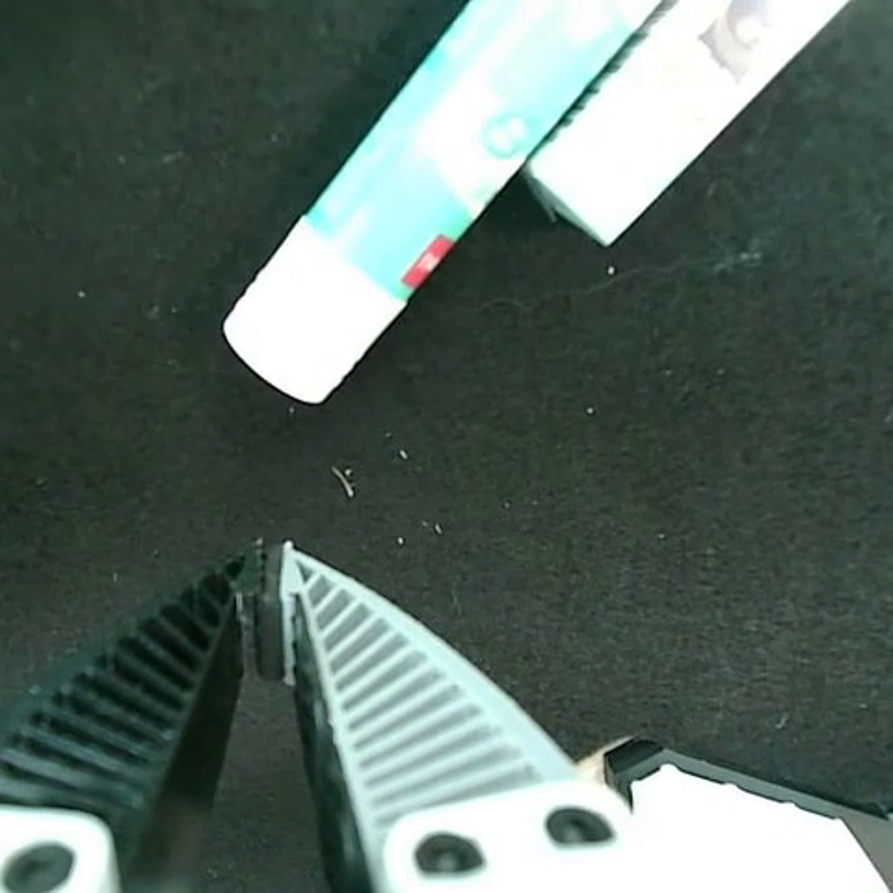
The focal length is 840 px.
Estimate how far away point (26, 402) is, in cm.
15.6
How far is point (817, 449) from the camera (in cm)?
16.0
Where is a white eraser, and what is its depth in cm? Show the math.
Location: (683, 103)
Endpoints: (635, 43), (722, 129)
Size in pixels = sqrt((722 - 635)**2 + (129 - 43)**2) = 122 px
Real size ~ 1.8 cm
Depth = focal length * real size / size in pixels = 840 * 1.8 / 122 = 12.4 cm
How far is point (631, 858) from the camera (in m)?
0.072
